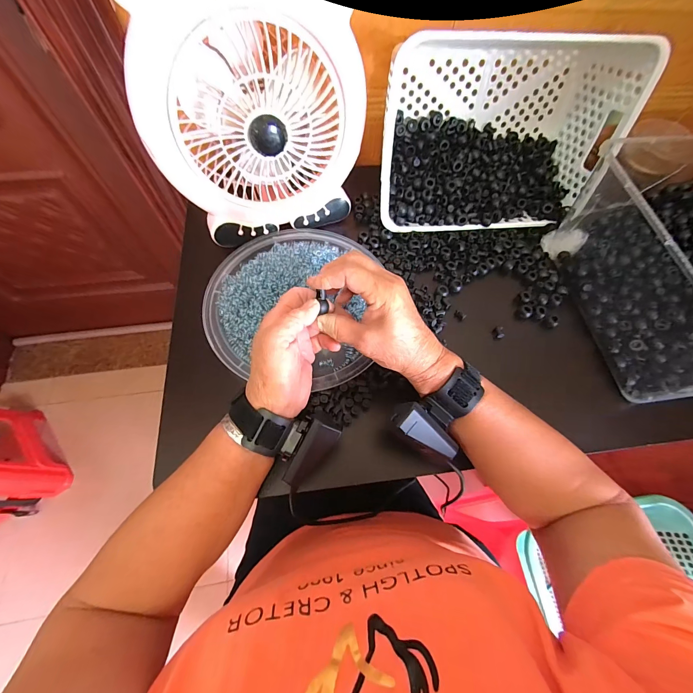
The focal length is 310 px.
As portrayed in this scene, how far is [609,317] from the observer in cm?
40.7

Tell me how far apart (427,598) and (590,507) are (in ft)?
0.543

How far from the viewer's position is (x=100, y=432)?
3.640 feet

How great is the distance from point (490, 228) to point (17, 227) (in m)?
1.066

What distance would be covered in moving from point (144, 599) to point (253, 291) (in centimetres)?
30.7

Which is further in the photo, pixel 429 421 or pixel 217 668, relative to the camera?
pixel 429 421

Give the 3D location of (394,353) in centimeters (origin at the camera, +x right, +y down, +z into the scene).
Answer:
(4.4, 0.6, 28.1)

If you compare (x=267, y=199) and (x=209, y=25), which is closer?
(x=209, y=25)

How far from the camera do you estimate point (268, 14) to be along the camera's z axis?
0.938 ft

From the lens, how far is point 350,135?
1.297ft

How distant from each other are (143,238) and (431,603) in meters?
1.012

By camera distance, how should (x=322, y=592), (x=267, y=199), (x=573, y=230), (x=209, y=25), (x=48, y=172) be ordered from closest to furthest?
(x=322, y=592)
(x=209, y=25)
(x=267, y=199)
(x=573, y=230)
(x=48, y=172)

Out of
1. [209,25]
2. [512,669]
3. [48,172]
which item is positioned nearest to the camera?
[512,669]

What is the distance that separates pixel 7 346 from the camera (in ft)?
3.839

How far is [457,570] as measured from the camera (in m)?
0.224

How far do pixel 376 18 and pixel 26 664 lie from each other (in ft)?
2.234

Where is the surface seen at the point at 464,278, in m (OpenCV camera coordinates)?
(0.166, -0.096, 0.441)

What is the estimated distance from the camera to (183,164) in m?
0.360

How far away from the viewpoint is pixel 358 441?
1.182ft

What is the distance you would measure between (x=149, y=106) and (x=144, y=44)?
1.85 inches

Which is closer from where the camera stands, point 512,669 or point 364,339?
point 512,669

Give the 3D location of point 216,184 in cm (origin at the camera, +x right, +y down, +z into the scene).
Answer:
(-15.8, -19.8, 38.9)

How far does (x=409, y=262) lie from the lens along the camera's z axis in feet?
1.466
